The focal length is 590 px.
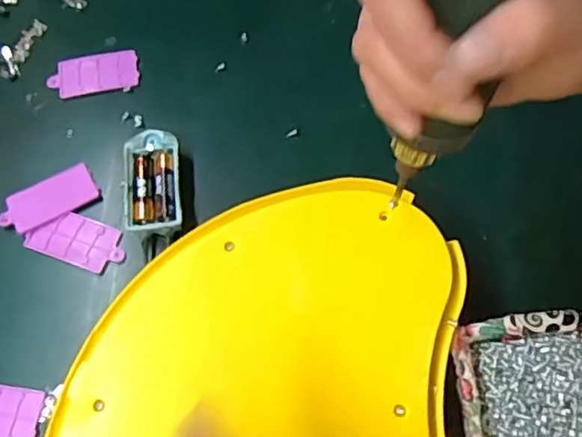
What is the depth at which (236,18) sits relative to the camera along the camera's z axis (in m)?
0.484

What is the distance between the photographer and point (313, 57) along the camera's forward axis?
0.475 m

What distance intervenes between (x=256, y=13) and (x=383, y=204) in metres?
0.226

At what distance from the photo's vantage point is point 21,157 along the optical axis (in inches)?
17.22

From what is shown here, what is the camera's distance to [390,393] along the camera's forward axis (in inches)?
12.21

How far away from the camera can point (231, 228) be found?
0.348m

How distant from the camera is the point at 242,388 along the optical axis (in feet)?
1.018

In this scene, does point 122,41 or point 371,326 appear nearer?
point 371,326

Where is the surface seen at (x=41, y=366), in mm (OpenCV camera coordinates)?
(-158, 94, 377)

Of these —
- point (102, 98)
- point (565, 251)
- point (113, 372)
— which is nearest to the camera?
point (113, 372)

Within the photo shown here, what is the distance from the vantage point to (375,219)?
0.345 meters

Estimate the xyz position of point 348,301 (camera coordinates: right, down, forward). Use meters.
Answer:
(0.032, 0.046, 0.330)

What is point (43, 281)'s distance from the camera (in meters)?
0.401

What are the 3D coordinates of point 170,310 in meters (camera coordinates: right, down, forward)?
(-0.067, 0.051, 0.331)

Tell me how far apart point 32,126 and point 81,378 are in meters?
0.218

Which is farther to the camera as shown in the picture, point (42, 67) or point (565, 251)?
point (42, 67)

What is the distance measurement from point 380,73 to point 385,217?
133 mm

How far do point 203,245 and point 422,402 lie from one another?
5.84 inches

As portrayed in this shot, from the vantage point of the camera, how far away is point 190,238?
0.348 metres

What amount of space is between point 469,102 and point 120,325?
0.223 metres

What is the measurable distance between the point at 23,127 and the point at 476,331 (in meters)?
0.353

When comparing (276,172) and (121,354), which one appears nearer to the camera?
(121,354)

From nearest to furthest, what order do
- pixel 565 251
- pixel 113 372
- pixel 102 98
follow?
pixel 113 372, pixel 565 251, pixel 102 98
